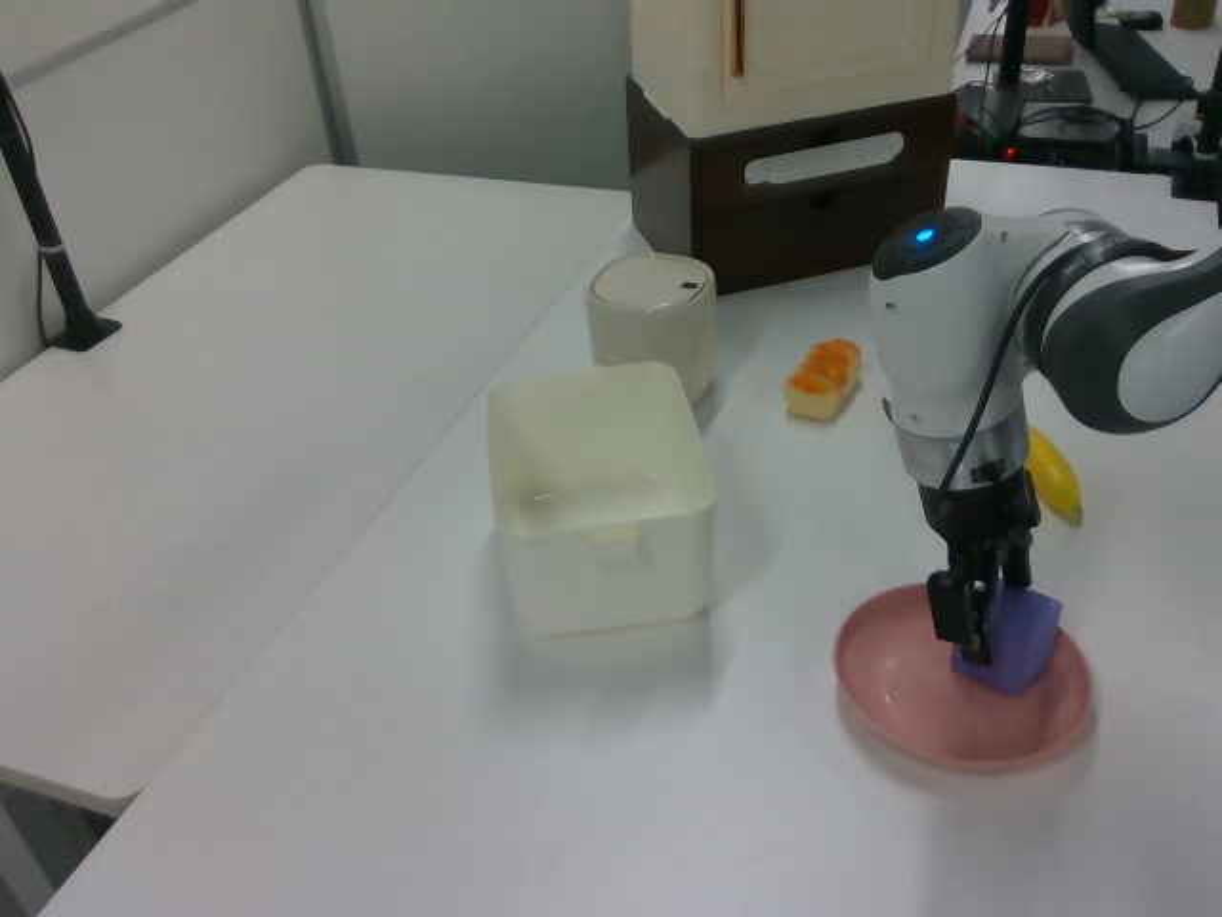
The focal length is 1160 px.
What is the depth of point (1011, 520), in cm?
82.8
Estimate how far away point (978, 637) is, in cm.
88.0
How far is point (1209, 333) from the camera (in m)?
0.658
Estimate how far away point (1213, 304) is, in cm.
65.5
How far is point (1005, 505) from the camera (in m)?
0.818
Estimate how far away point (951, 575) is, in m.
0.842
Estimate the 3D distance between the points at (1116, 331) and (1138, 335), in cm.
1.2
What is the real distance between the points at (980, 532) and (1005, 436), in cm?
8.3
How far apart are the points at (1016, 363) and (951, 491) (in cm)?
10.7
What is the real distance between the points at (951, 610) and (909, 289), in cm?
25.5
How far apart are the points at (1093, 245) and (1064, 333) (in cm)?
7.1
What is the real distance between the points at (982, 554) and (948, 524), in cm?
4.1
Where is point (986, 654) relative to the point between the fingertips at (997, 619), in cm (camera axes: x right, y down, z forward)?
-2.2, 2.1, -3.9
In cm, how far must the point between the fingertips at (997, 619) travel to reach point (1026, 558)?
5.4
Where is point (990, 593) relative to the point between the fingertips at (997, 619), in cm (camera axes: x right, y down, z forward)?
-2.8, -2.9, -6.8
